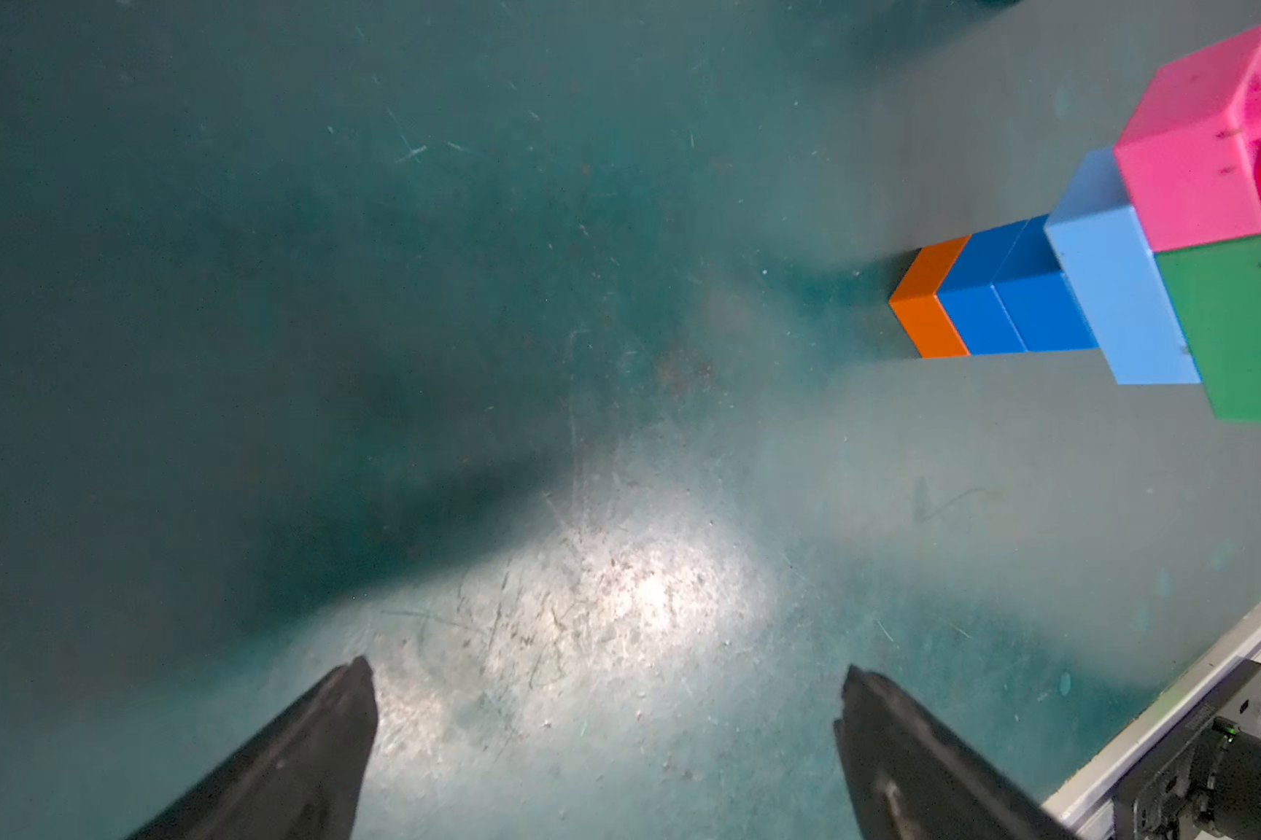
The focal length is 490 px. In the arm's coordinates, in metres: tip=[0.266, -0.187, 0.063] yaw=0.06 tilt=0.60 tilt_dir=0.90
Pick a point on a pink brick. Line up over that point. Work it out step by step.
Pink brick: at (1187, 138)
Spot straight below the gripper: (537, 605)
Offset right in the picture ≈ 0.123 m
Offset up in the picture ≈ 0.108 m
Picture right, in the arm's axes = (cos(yaw), sin(yaw)) = (cos(0.06), sin(0.06)) = (0.998, 0.060)
Picture up, in the arm's axes = (-sin(yaw), cos(yaw)) = (-0.060, 0.998)
Move = offset right * picture right + offset up * picture up = 0.123 * (0.998, 0.060) + 0.108 * (-0.060, 0.998) = (0.116, 0.115) m
New position = tip + move = (0.266, -0.187) + (0.116, 0.115) = (0.382, -0.072) m
Distance to move = sqrt(0.116^2 + 0.115^2) = 0.163 m
Already lined up (within 0.02 m)? 0.163 >= 0.02, so no
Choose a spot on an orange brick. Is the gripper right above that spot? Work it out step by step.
Orange brick: at (915, 305)
Spot straight below the gripper: (537, 605)
Offset right in the picture ≈ 0.144 m
Offset up in the picture ≈ 0.089 m
Picture right, in the arm's axes = (cos(yaw), sin(yaw)) = (cos(0.06), sin(0.06)) = (0.998, 0.060)
Picture up, in the arm's axes = (-sin(yaw), cos(yaw)) = (-0.060, 0.998)
Move = offset right * picture right + offset up * picture up = 0.144 * (0.998, 0.060) + 0.089 * (-0.060, 0.998) = (0.138, 0.097) m
New position = tip + move = (0.266, -0.187) + (0.138, 0.097) = (0.404, -0.090) m
Distance to move = sqrt(0.138^2 + 0.097^2) = 0.169 m
Lined up (within 0.02 m)? 0.169 >= 0.02, so no
